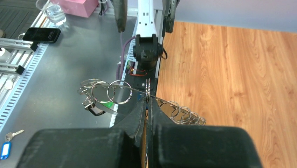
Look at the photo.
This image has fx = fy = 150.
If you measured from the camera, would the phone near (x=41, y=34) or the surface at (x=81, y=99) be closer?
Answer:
the surface at (x=81, y=99)
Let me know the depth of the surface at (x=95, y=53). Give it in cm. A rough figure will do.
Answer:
60 centimetres
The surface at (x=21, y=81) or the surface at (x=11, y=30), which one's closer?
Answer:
the surface at (x=21, y=81)
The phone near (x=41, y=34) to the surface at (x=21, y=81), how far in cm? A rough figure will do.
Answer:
22 centimetres
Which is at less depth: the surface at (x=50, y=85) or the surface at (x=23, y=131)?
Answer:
the surface at (x=23, y=131)
